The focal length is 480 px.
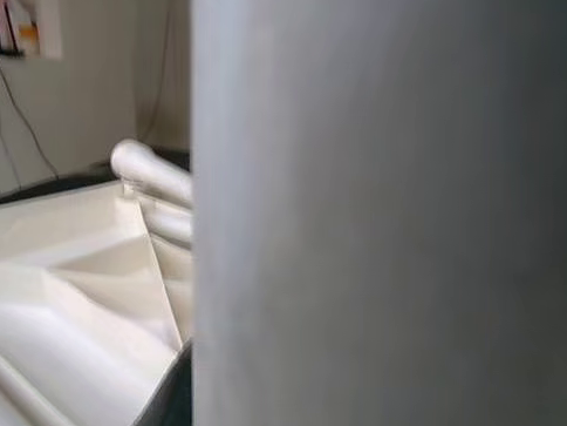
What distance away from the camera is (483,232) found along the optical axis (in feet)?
0.14

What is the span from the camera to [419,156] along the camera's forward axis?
1.71 inches

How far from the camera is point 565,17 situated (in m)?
0.03

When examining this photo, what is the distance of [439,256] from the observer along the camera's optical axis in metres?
0.04

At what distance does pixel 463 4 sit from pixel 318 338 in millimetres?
35

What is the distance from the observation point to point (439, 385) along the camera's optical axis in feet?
0.16

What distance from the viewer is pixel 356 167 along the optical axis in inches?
1.84

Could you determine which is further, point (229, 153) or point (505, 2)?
point (229, 153)

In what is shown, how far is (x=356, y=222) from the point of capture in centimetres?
4.8

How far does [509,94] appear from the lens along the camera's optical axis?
0.04m

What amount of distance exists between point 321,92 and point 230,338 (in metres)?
0.03

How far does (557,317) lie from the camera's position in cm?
4.6

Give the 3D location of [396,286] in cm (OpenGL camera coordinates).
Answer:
(1.1, -0.7, -4.8)

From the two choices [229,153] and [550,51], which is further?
[229,153]

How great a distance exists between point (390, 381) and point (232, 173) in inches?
1.17

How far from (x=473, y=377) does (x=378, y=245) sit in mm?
17

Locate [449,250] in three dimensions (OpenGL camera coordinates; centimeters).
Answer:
(1.6, -0.4, -4.5)

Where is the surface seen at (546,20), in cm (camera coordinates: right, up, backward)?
(1.8, 1.3, -3.2)

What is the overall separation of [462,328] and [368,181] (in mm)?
17
